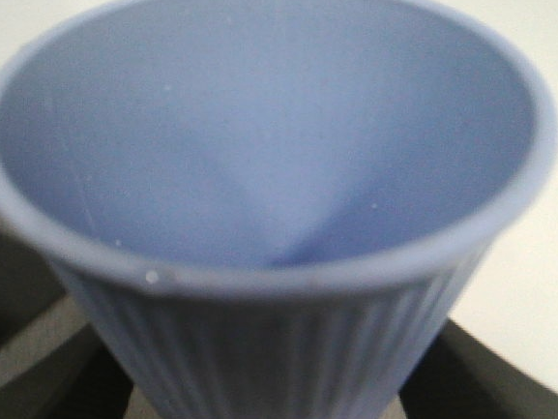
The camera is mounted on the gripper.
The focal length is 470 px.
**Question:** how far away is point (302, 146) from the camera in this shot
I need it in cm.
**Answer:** 13.0 centimeters

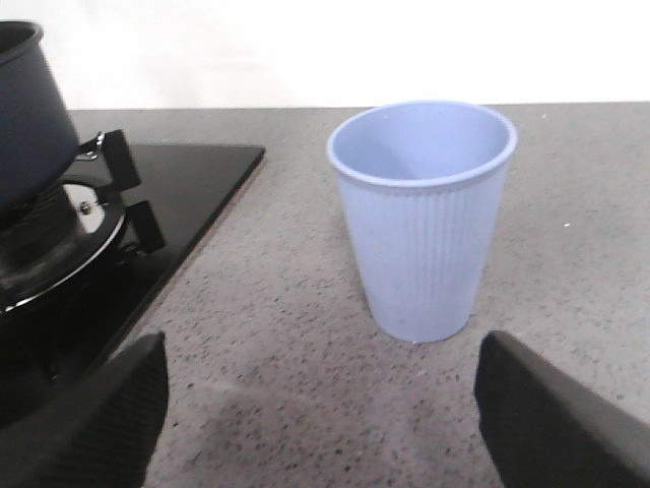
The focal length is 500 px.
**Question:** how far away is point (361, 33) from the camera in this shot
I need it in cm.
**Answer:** 49.0 centimeters

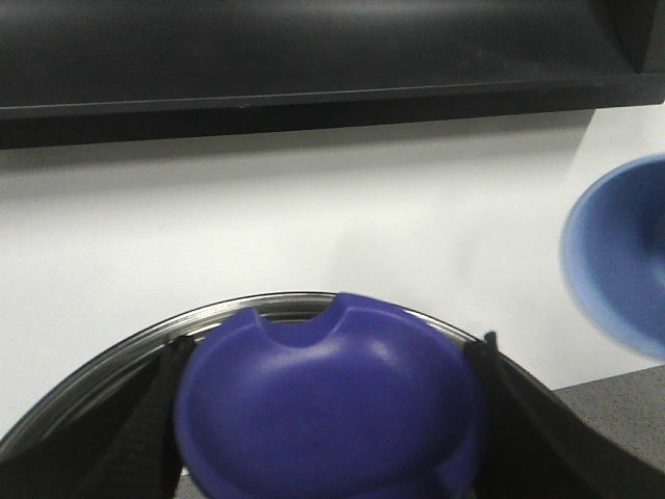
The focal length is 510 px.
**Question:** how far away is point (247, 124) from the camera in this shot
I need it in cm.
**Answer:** 30.8 centimeters

